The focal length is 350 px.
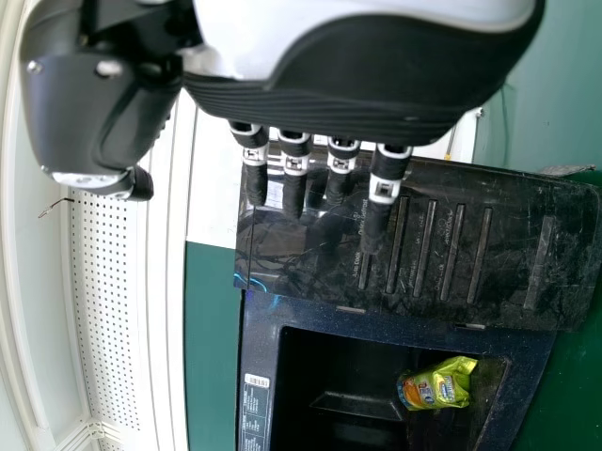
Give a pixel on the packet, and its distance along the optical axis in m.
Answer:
(439, 383), 0.334 m

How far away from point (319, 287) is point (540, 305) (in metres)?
0.156

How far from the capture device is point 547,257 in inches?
8.38

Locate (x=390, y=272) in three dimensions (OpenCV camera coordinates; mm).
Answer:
(42, 34, 224)

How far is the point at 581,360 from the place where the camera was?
220 millimetres

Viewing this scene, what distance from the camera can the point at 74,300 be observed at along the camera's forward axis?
81.9 centimetres

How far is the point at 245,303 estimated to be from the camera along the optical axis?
0.270 meters

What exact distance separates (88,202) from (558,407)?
971 mm

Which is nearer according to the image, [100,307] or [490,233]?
[490,233]

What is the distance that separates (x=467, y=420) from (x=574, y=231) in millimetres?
223

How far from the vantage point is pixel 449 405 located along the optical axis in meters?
0.335

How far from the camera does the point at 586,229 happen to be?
20.8cm

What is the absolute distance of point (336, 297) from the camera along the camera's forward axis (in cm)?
23.4

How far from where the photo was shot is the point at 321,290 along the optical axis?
23.6 cm

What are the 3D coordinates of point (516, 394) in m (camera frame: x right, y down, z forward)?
(0.164, 0.151, 0.257)

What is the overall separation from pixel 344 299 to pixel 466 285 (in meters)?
0.082

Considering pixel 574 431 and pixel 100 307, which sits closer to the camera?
pixel 574 431
